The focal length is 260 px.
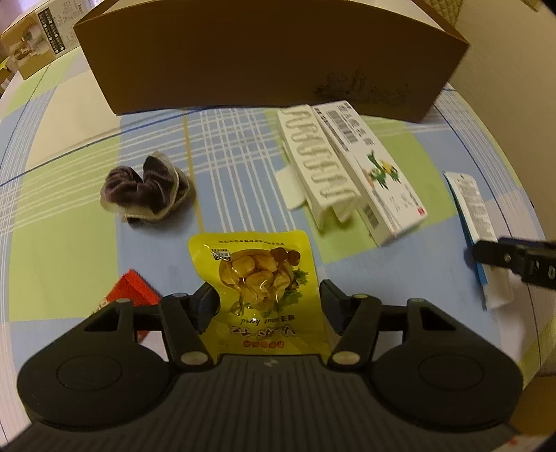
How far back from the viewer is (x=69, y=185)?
195mm

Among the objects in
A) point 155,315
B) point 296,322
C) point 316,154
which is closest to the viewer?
point 155,315

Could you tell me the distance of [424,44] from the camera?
149 millimetres

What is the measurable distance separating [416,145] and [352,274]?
6.21 inches

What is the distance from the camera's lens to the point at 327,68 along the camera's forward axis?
190mm

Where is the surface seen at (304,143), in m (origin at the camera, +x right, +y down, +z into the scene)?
(0.022, -0.052, 0.166)

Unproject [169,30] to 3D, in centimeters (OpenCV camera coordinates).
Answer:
(-7.9, -14.7, 14.8)

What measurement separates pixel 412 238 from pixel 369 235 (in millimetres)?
40

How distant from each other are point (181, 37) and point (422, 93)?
0.739 feet

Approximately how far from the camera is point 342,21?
144 millimetres

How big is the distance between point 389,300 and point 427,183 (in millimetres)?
120

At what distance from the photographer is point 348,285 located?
17.2 centimetres

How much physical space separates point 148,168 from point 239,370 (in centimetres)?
15.8

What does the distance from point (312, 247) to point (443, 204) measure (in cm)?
13.6

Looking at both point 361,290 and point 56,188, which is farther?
point 56,188

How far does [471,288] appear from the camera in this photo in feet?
0.558

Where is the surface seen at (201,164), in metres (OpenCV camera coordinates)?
(-0.059, -0.048, 0.208)

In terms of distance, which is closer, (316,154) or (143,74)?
(316,154)

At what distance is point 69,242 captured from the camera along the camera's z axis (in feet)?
0.570

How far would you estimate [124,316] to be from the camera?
2.96 inches

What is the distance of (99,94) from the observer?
0.245 m

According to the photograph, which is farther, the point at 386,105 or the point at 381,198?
the point at 386,105

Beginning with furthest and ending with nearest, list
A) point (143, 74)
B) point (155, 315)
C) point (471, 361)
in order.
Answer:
point (143, 74) > point (155, 315) > point (471, 361)
